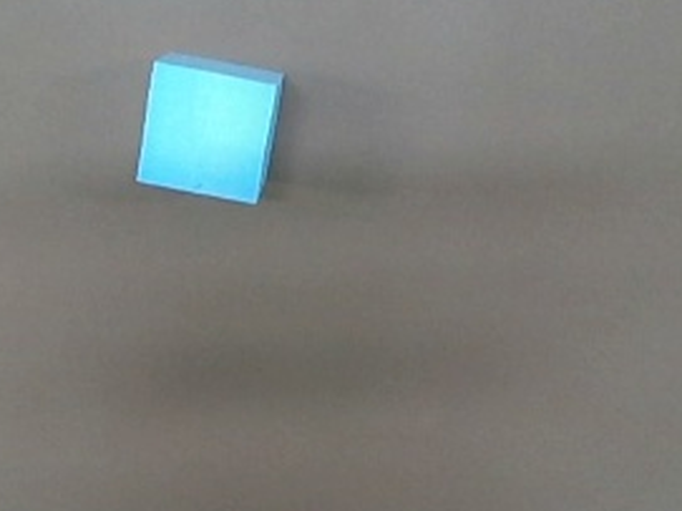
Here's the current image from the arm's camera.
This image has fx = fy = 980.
<question>Does the camera see the spot at <660, 471> at a greater distance than the spot at <262, 112>?
[1] No [2] Yes</question>
<answer>[2]</answer>
<question>How far are the spot at <648, 190> and the spot at <262, 112> from each other?
[1] 22 cm [2] 46 cm</question>
<answer>[1]</answer>
<question>What distance is the spot at <481, 305> from the camera at?
[1] 56 cm [2] 28 cm</question>
<answer>[1]</answer>
<question>What distance is the spot at <174, 479> from the camera at?
[1] 59 cm [2] 37 cm [3] 23 cm [4] 14 cm</question>
<answer>[1]</answer>
<question>Estimate, in the real 3D scene, the distance from the spot at <190, 328> to the spot at <660, 471>.
[1] 30 cm [2] 46 cm</question>
<answer>[1]</answer>
<question>the depth at the spot at <190, 328>?
[1] 103 cm [2] 341 cm [3] 57 cm [4] 187 cm</question>
<answer>[3]</answer>
<question>Give me the depth of the spot at <668, 89>.
[1] 53 cm [2] 98 cm [3] 181 cm</question>
<answer>[1]</answer>
<question>So how far away from us is the spot at <648, 190> in this picture?
[1] 29 cm [2] 55 cm</question>
<answer>[2]</answer>
